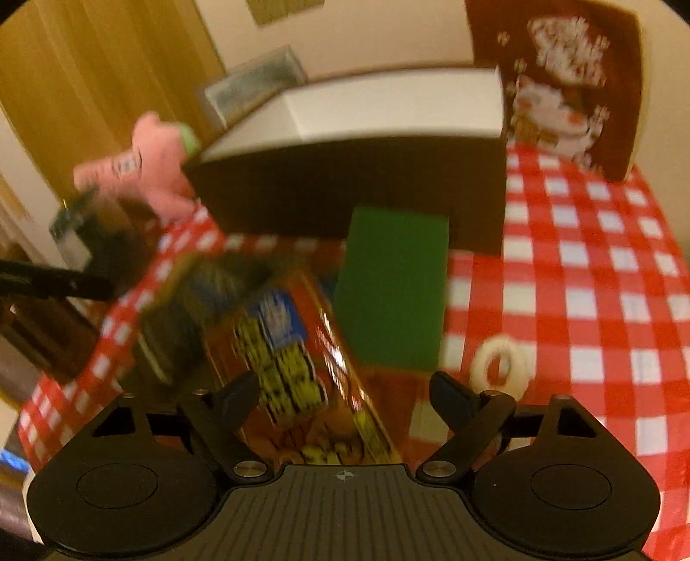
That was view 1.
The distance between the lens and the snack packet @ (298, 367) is 19.4 centimetres.
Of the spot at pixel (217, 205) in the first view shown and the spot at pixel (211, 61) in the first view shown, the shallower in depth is the spot at pixel (217, 205) in the first view shown.
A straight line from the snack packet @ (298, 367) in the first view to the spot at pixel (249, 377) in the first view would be 7.2 centimetres long.
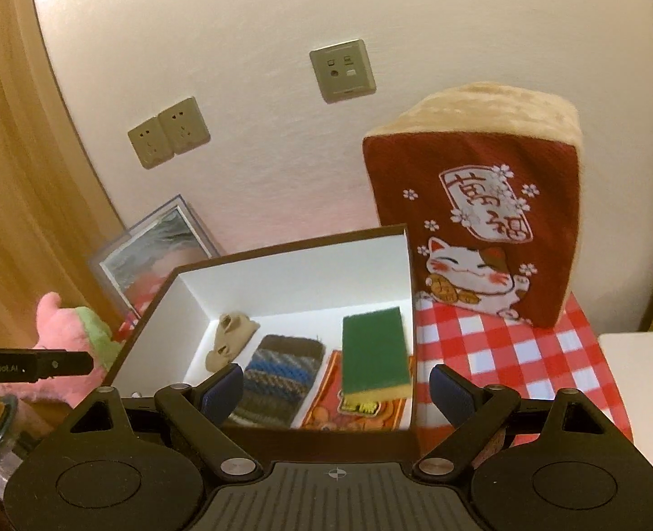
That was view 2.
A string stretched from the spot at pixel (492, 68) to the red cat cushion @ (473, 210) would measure 29.7 centimetres.
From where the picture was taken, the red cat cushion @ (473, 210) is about 31.2 centimetres away.
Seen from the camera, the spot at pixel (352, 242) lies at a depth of 40.3 centimetres.
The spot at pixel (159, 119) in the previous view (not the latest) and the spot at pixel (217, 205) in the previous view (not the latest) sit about 32.8 centimetres from each other.
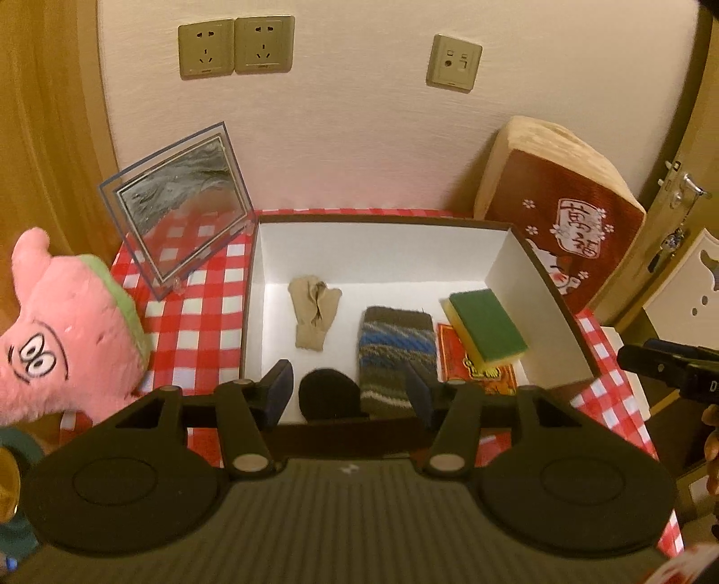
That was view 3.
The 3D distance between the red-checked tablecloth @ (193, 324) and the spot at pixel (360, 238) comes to 23.9 centimetres.
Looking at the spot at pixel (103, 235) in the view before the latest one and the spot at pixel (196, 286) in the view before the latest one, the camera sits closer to the spot at pixel (196, 286) in the view before the latest one.
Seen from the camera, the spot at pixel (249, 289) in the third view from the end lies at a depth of 25.0 centimetres.
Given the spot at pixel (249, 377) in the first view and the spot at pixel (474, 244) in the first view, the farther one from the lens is the spot at pixel (474, 244) in the first view.
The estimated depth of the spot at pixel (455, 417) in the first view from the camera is 10.7 centimetres.
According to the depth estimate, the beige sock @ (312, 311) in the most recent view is 41.0 centimetres from the camera.
